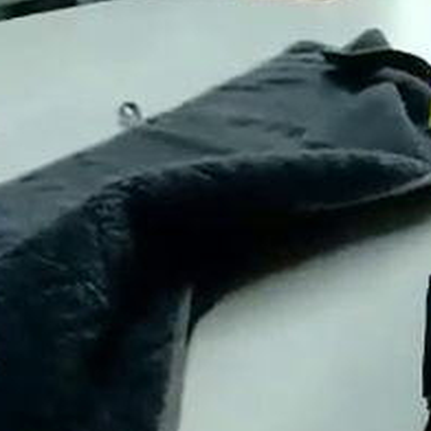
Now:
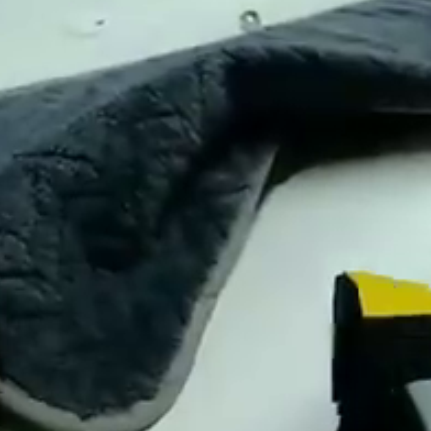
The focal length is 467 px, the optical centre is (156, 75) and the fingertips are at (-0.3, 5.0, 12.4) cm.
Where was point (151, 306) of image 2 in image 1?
out of view
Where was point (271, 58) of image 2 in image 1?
[175, 184]
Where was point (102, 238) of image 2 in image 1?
out of view
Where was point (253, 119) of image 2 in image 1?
[165, 256]
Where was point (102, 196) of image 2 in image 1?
[6, 395]
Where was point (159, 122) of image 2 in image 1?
[58, 291]
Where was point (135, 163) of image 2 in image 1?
[38, 347]
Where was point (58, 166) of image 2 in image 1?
out of view
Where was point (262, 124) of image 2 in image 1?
[176, 259]
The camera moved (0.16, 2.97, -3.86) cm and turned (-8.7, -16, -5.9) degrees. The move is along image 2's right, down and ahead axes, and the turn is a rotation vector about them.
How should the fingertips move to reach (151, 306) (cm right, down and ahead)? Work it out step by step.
Same point in image 1: out of view, so can't triangulate
Estimated depth ≈ 16.0 cm
Right of the camera ≈ -0.2 cm
Down from the camera ≈ 8.7 cm
From the fingertips = (right, down, depth) - fingertips = (-0.2, 8.7, 16.0) - (-0.3, 5.0, 12.4) = (0.1, 3.7, 3.6) cm
Is that point where the fingertips would close? no
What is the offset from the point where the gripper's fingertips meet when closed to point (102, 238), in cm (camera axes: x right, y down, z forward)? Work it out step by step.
Same point in image 1: out of view, so can't triangulate
Estimated depth ≈ 17.4 cm
Right of the camera ≈ -2.1 cm
Down from the camera ≈ 6.4 cm
From the fingertips = (right, down, depth) - fingertips = (-2.1, 6.4, 17.4) - (-0.3, 5.0, 12.4) = (-1.8, 1.4, 5.0) cm
Is that point where the fingertips would close? no
